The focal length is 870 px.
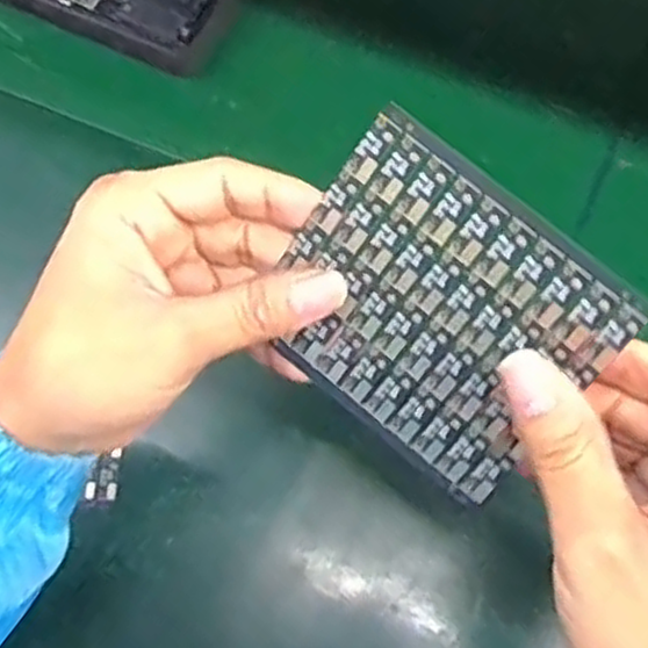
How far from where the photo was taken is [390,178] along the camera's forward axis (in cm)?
26.9

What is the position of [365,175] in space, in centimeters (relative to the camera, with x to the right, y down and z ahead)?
(1.3, -4.6, 27.1)

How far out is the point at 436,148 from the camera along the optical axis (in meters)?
0.263

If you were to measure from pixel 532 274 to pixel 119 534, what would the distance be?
25.3cm

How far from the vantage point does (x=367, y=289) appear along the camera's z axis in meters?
0.281

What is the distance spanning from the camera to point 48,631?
41.0cm

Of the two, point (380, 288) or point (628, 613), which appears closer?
point (628, 613)

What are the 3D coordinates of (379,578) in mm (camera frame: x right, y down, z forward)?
(26, 119, 412)

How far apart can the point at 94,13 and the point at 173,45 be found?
0.049m

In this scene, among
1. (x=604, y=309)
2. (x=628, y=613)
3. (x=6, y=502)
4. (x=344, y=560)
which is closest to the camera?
(x=628, y=613)

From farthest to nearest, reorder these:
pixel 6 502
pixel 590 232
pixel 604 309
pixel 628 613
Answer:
1. pixel 590 232
2. pixel 6 502
3. pixel 604 309
4. pixel 628 613

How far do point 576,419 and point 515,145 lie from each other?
0.885 feet

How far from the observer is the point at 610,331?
0.848 ft

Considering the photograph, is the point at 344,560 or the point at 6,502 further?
the point at 344,560

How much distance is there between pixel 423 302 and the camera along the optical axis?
27.7 centimetres

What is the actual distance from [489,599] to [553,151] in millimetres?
242

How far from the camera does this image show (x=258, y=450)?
435mm

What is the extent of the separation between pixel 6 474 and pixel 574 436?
0.172 metres

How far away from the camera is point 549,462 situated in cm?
24.5

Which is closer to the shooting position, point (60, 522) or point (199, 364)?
point (199, 364)

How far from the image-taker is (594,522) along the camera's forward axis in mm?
234

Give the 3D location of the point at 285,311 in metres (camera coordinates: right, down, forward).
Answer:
(-0.012, -0.004, 0.277)

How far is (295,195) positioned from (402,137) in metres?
0.040
